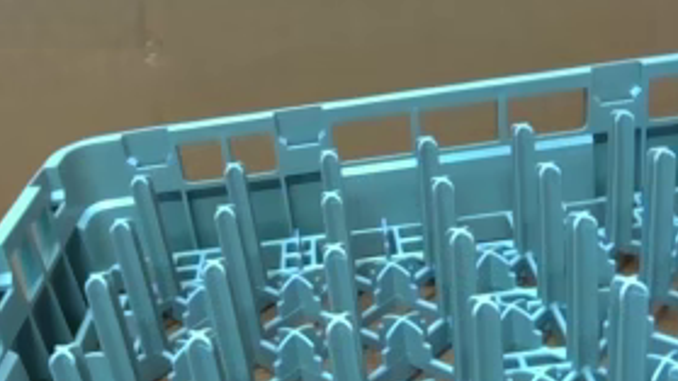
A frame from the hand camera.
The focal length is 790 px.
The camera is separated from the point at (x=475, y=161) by 48.3 centimeters.
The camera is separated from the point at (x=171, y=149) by 47.8 centimeters.
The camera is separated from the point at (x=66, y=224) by 45.1 centimeters.
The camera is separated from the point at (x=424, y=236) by 48.3 centimeters.
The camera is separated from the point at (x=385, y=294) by 43.9 centimeters.
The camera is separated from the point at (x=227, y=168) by 45.7 centimeters.
